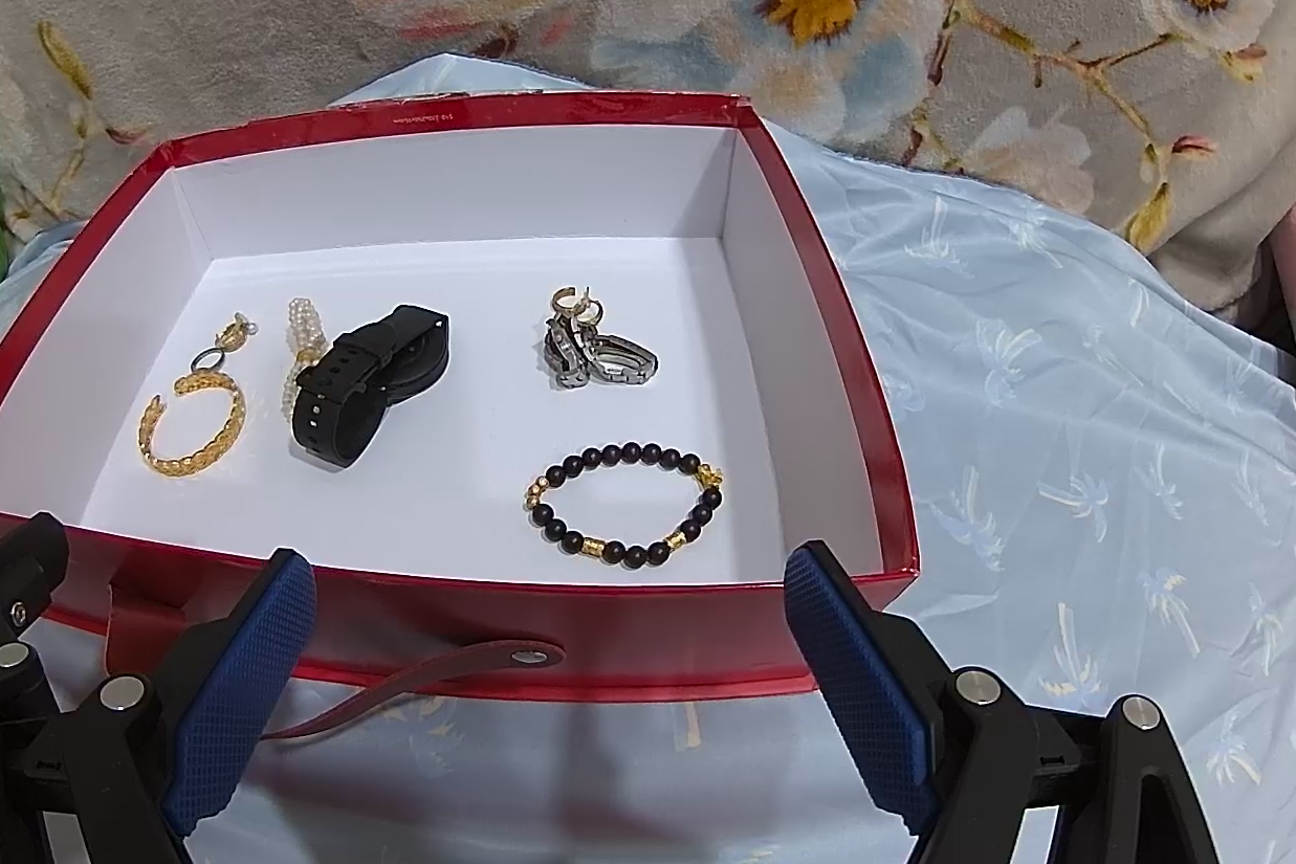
Q1. To place the black watch seen at x=372, y=393 at the horizontal centre of the image, should we move it left or right?
A1. Right.

Q2. When the silver watch seen at x=597, y=351 is moved to the black watch seen at x=372, y=393, does it go right or left in the photo?
A2. Left.

Q3. Considering only the image's vertical axis, to reach the black watch seen at x=372, y=393, which way does the open red box seen at x=445, y=634 need to move?
A3. Up.

Q4. Would a robot that picked up the open red box seen at x=445, y=634 and carried it to the silver watch seen at x=597, y=351 need to move it farther from the camera or closer to the camera?
A4. Farther.

Q5. Is the black watch seen at x=372, y=393 less broad than 5 centimetres? (Y/N)
A5. Y.

Q6. Which way, closer to the camera or farther from it, must the black watch seen at x=372, y=393 be carried to arrive at the open red box seen at x=445, y=634?
A6. Closer.

Q7. Up or down in the image: which way must the silver watch seen at x=597, y=351 move to reach the open red box seen at x=445, y=634?
A7. Down.

Q8. Would moving the open red box seen at x=445, y=634 left or right bring it to the horizontal centre of the image?
A8. Right.

